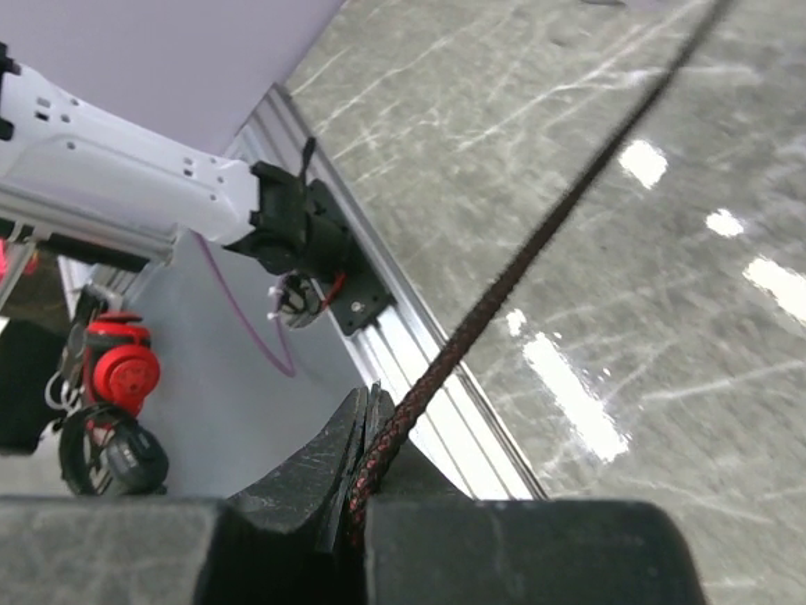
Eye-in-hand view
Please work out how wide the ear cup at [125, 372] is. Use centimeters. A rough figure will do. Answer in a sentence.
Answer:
From the image, the width of the ear cup at [125, 372] is estimated at 8 centimetres.
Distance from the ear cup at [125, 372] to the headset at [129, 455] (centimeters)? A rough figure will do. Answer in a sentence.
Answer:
Measured in 3D, the distance from the headset at [129, 455] to the ear cup at [125, 372] is 12 centimetres.
